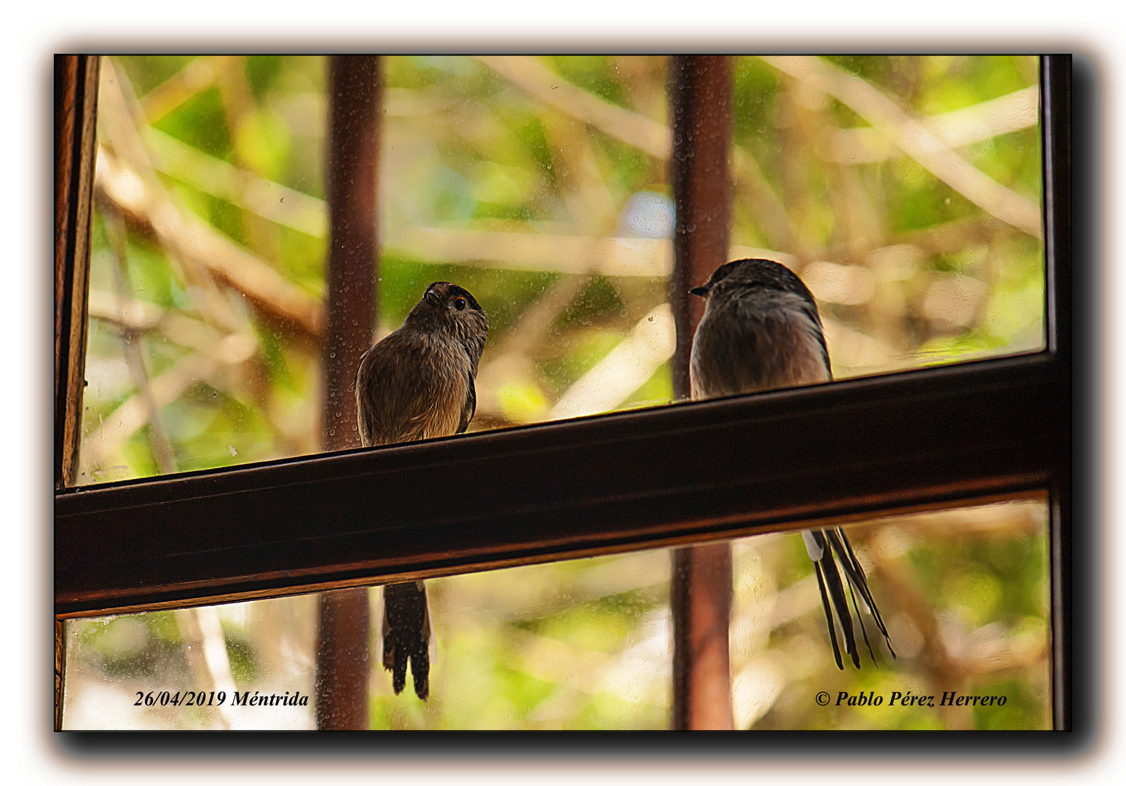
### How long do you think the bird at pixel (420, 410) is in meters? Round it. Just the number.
0.14

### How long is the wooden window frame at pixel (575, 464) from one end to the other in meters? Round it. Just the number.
0.32

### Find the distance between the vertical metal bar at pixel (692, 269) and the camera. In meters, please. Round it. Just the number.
0.44

